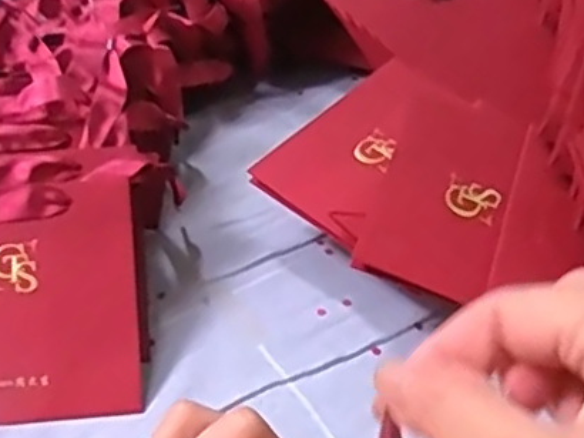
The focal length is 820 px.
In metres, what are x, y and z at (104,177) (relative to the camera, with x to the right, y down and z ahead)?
(-0.114, -0.025, 0.488)

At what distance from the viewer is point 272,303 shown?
0.502 metres

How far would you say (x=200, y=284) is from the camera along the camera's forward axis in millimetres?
517

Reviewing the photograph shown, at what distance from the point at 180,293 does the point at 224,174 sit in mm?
130

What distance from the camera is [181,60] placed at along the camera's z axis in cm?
67.6

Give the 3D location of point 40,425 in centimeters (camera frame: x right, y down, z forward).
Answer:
(-13.4, 11.0, 42.0)

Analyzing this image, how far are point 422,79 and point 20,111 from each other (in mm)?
268

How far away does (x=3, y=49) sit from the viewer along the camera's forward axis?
595 mm

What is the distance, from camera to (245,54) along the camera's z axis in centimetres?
69.9

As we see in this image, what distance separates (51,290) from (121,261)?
43mm

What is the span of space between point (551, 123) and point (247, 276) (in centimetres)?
20.4

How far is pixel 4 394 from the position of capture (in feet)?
1.393

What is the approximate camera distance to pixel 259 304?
0.502 meters

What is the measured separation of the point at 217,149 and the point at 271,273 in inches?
6.04

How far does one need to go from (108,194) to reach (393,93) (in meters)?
0.203

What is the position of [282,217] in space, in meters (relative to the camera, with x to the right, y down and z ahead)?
(-0.008, -0.001, 0.563)

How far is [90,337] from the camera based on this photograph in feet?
1.438

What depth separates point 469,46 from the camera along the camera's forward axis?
58.9 centimetres
